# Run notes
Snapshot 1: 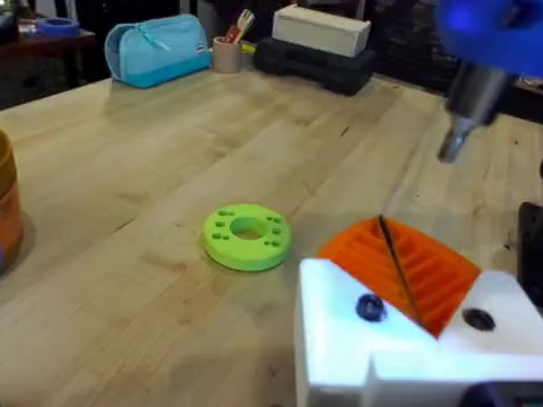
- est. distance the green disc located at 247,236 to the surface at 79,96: 430 millimetres
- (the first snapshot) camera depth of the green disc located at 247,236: 432 millimetres
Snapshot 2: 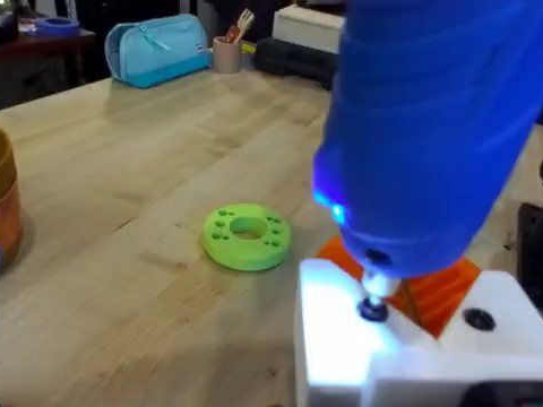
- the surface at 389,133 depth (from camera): 101 millimetres
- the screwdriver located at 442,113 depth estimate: 94 millimetres
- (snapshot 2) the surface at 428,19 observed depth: 83 millimetres
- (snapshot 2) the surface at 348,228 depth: 131 millimetres
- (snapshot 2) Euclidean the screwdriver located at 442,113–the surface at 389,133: 13 millimetres
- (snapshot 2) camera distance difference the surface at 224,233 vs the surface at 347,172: 293 millimetres
